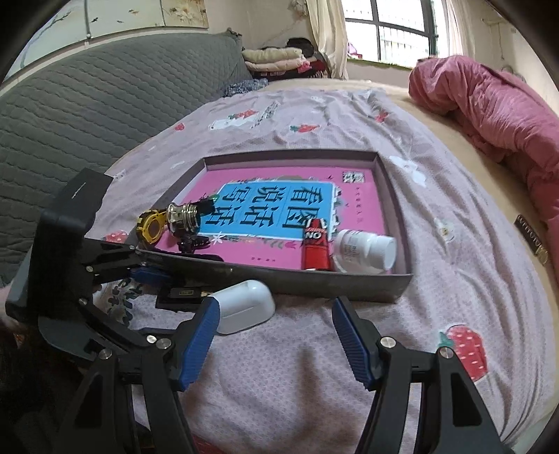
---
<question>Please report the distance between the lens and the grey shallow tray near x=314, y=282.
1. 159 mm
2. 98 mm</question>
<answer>1</answer>
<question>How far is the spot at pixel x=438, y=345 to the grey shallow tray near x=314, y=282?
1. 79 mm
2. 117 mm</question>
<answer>2</answer>
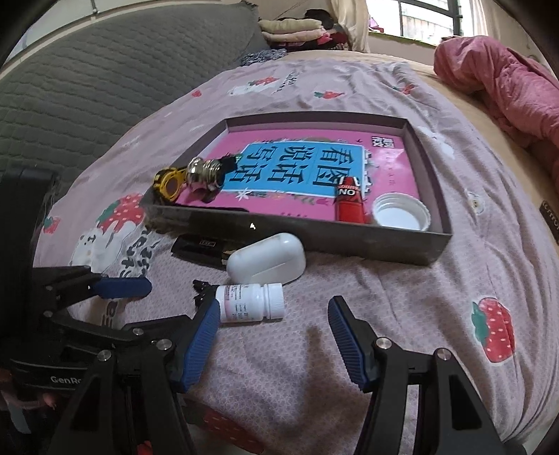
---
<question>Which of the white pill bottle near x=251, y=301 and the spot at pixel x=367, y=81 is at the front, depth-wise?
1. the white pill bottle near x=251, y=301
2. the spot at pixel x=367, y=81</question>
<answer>1</answer>
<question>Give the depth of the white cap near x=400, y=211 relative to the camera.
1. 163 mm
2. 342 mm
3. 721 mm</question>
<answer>1</answer>
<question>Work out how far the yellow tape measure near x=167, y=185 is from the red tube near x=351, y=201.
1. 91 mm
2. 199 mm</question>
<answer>2</answer>
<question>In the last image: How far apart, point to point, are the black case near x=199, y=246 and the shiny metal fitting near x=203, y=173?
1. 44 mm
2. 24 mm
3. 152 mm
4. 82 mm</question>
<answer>4</answer>
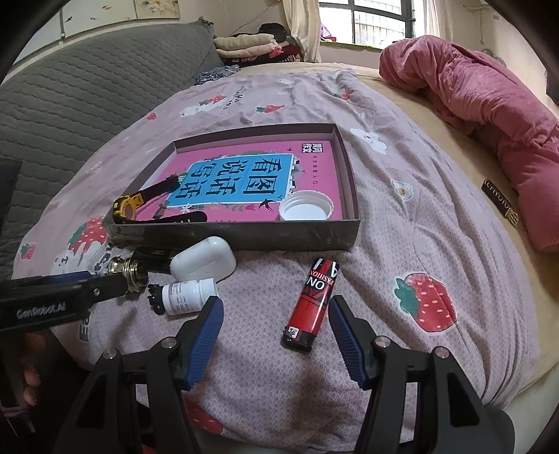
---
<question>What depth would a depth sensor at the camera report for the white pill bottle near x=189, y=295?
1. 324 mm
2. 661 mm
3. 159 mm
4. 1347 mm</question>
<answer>3</answer>
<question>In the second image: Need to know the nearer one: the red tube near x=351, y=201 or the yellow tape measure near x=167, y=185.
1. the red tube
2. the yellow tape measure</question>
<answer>1</answer>
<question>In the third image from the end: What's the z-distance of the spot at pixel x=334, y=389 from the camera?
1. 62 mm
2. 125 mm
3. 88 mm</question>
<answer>2</answer>
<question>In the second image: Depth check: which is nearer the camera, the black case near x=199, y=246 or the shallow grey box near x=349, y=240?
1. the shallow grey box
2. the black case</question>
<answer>1</answer>
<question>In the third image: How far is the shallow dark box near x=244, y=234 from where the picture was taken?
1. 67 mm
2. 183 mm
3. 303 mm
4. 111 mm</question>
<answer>2</answer>
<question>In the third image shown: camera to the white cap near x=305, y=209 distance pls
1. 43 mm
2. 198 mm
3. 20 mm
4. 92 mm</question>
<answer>2</answer>
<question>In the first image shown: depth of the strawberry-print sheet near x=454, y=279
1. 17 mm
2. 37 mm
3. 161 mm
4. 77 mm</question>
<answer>3</answer>
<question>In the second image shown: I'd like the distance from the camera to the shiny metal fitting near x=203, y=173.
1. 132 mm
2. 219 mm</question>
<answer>2</answer>
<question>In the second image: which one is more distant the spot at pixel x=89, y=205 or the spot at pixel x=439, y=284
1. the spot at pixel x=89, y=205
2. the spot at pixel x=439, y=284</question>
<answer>1</answer>
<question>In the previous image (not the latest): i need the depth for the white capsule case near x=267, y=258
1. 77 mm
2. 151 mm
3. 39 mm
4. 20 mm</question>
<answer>2</answer>
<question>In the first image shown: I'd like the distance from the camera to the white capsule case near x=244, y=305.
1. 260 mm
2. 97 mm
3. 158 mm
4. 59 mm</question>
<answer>3</answer>
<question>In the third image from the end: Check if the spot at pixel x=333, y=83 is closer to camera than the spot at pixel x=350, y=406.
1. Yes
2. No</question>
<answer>2</answer>
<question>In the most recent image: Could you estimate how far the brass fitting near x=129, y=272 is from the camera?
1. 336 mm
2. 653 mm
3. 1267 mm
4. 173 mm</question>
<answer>4</answer>
